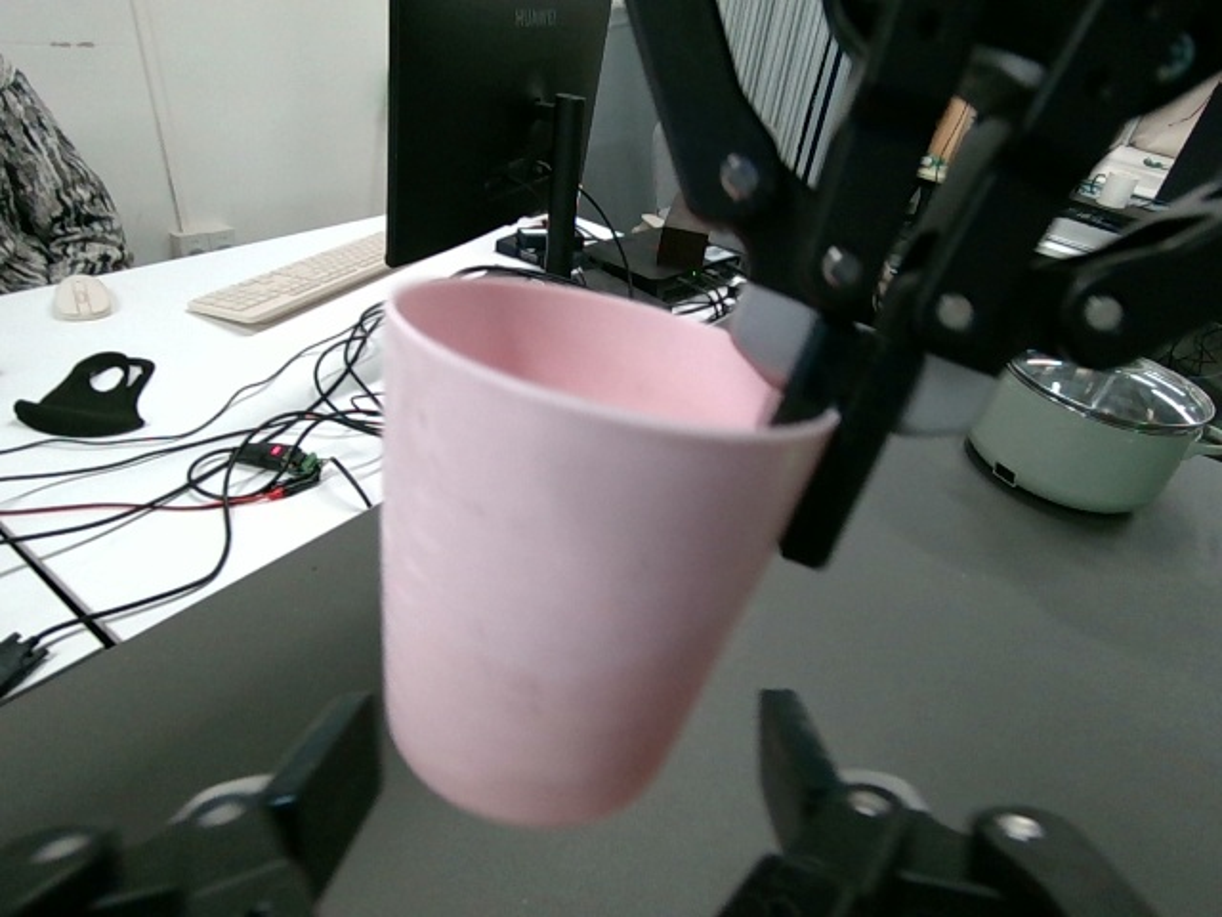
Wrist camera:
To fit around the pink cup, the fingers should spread 6.5 cm.
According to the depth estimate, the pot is 84.3 cm from the camera.
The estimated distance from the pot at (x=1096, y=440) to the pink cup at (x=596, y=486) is 92.4 cm.
